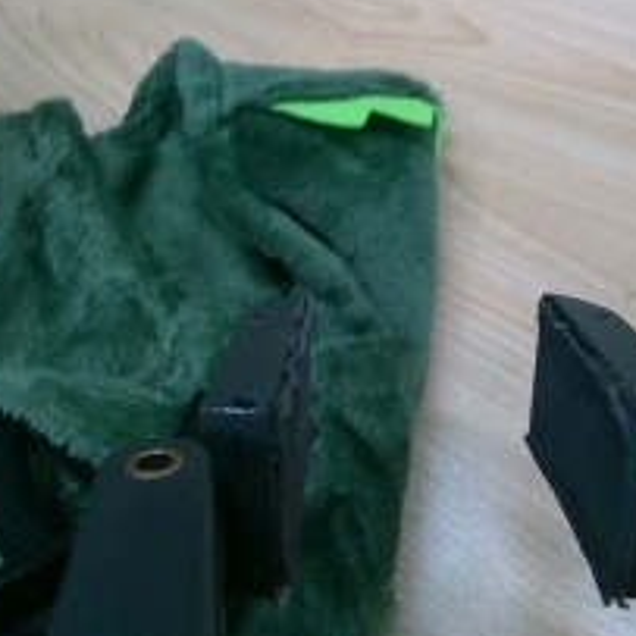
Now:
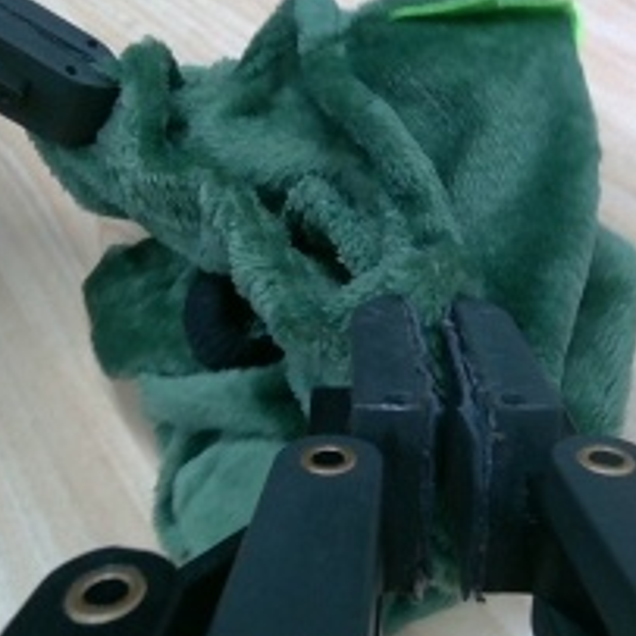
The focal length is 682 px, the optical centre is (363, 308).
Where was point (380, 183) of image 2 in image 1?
moved
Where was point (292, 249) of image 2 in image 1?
moved
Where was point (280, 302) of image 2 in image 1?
moved
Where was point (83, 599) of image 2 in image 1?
on the gripper
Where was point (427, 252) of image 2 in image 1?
moved
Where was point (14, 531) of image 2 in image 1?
out of view
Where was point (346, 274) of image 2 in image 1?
moved
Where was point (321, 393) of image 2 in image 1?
on the gripper
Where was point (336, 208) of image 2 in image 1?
moved
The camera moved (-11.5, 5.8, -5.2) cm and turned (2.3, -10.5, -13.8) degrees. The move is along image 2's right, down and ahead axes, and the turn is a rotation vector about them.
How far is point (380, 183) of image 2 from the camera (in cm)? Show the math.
In image 1: it moved, so can't triangulate
Depth ≈ 12.8 cm
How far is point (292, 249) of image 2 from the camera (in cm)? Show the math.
In image 1: it moved, so can't triangulate
Depth ≈ 13.3 cm
